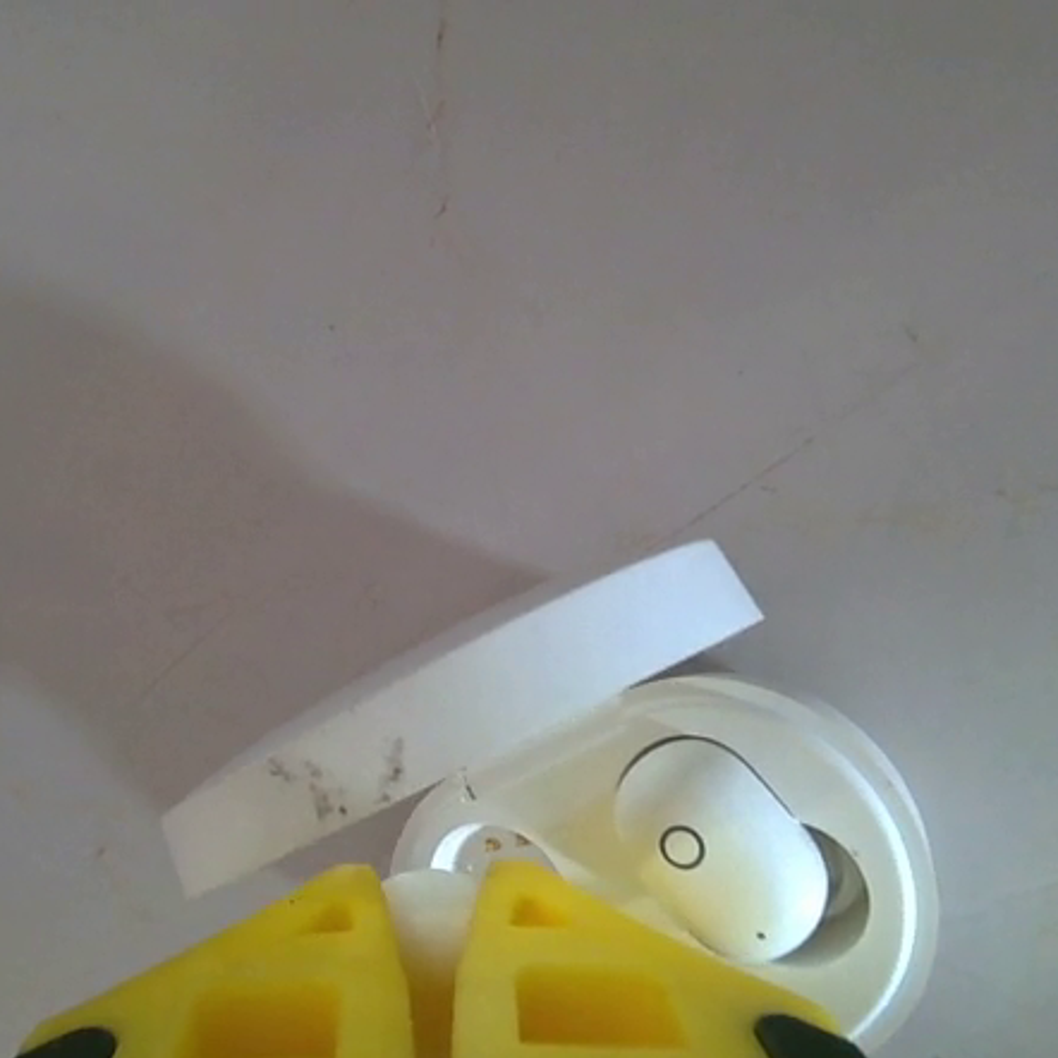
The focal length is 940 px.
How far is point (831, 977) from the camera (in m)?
0.086
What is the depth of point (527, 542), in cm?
11.9
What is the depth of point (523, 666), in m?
0.066
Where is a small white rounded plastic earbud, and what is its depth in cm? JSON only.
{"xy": [731, 862], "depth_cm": 8.6}
